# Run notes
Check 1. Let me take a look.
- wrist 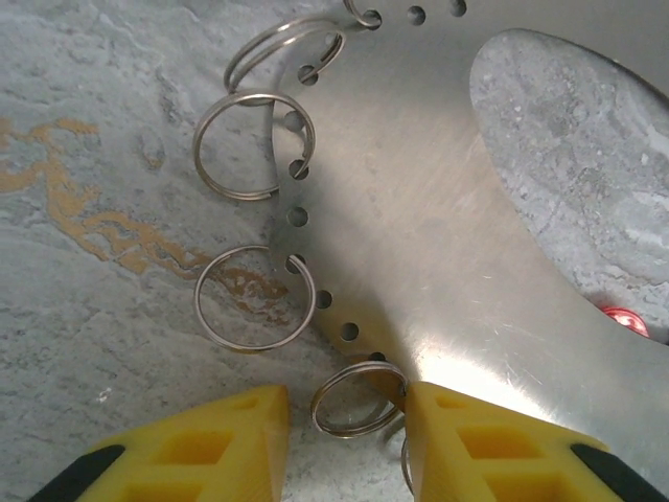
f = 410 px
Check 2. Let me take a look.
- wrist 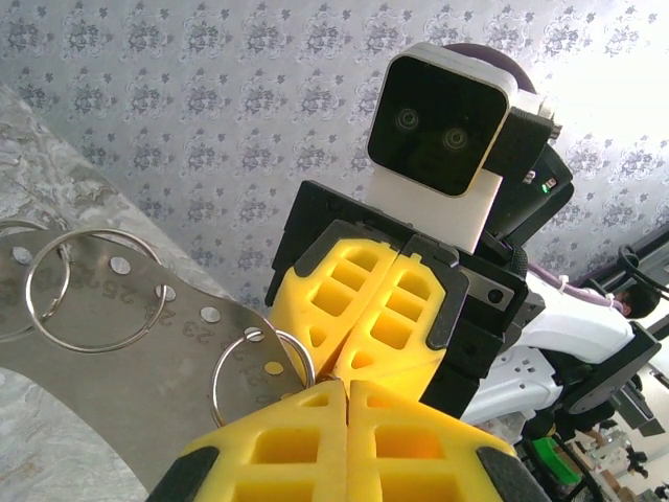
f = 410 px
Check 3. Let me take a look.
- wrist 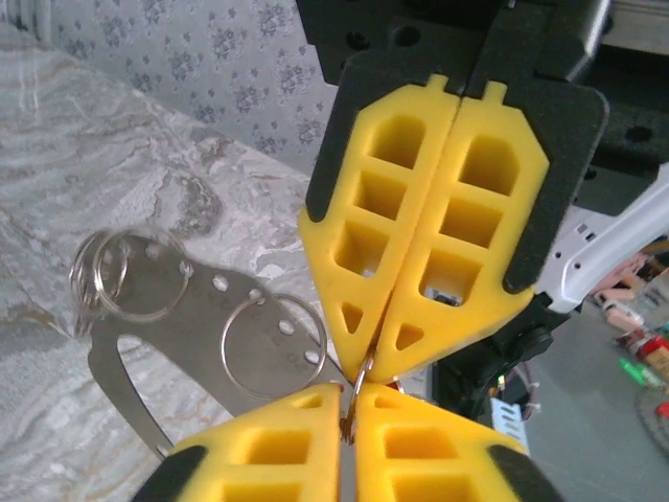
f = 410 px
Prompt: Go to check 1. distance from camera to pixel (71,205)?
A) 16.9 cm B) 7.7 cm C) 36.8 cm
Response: B

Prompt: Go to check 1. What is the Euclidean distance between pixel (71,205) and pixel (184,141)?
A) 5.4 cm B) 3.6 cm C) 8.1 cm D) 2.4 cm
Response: D

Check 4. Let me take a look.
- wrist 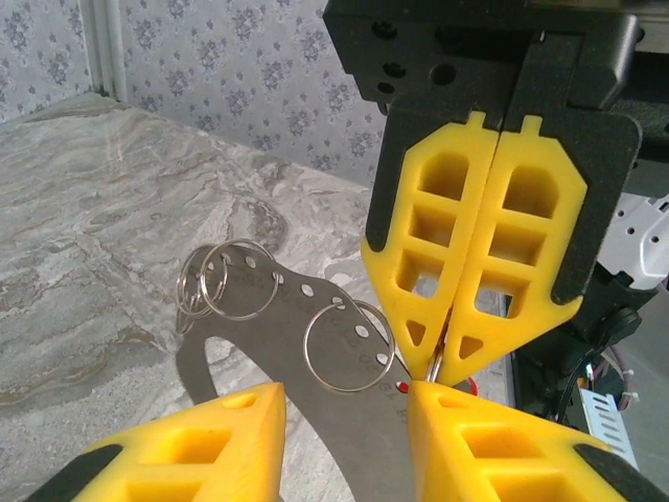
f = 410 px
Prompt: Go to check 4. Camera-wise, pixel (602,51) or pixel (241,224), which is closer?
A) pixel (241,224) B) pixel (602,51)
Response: B

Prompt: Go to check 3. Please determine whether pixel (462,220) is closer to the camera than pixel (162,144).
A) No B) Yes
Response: B

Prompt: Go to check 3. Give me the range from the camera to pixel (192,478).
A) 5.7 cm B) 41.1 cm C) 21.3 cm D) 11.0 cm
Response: A

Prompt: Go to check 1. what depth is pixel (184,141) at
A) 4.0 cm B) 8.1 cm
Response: B

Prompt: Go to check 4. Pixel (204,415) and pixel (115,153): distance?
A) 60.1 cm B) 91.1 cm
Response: A

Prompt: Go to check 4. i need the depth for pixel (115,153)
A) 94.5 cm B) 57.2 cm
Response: B

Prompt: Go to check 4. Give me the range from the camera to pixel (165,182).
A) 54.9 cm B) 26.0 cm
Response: A

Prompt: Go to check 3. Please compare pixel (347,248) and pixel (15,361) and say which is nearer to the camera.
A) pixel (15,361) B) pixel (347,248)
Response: B

